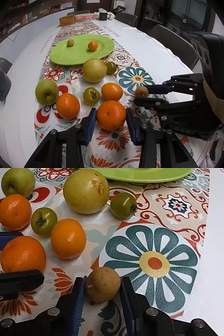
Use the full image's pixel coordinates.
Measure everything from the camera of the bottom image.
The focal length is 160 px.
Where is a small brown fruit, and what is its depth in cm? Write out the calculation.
Position in the image: (103, 284)
Endpoints: (85, 285), (120, 285)
Apparent span = 120 - 85 = 35 px
Physical span ≈ 2.4 cm
Distance = focal length * physical span / apparent span = 160 * 2.4 / 35 = 11.0 cm
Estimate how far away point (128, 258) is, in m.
0.144
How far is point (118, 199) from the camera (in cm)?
15.8
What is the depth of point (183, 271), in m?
0.133
